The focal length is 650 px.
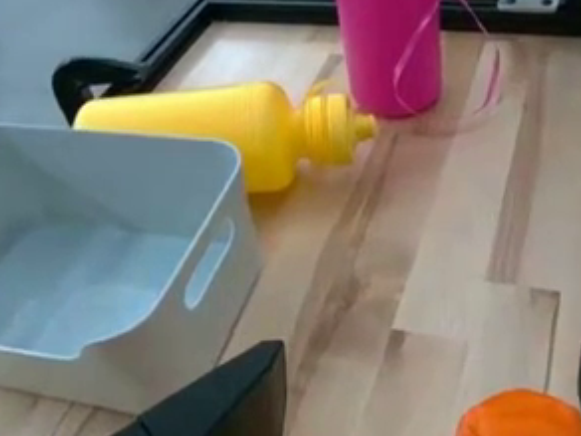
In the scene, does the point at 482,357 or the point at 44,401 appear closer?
the point at 482,357

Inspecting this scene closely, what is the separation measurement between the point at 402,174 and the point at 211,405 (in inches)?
14.84

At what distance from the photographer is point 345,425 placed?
1.039 feet

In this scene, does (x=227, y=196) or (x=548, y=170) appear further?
(x=548, y=170)

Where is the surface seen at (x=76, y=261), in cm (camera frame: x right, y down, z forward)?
(-13.6, 2.9, 43.7)

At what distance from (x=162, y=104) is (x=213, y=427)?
0.38m

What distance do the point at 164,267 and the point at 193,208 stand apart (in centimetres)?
4.3

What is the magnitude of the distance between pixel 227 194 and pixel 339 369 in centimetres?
10.9

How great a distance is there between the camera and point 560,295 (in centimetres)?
34.2

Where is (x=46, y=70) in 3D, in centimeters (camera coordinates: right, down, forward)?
(-90.6, -55.1, 260.0)

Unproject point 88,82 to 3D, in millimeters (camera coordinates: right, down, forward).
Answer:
(-164, -111, 564)

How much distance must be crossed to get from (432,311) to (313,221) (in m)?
0.11

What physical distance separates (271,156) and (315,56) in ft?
0.62

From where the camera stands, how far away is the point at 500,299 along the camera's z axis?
350 mm

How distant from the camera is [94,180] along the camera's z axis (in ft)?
1.40

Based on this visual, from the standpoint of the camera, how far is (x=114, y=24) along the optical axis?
278.2 centimetres

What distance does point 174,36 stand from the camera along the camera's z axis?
0.61 m

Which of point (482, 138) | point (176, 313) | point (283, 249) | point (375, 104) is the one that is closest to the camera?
point (176, 313)

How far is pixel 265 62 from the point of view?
58.3 centimetres

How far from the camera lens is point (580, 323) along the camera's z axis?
327mm

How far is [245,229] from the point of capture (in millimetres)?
377

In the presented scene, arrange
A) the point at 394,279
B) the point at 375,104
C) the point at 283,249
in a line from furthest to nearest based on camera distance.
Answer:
1. the point at 375,104
2. the point at 283,249
3. the point at 394,279

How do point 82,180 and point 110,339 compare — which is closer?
point 110,339
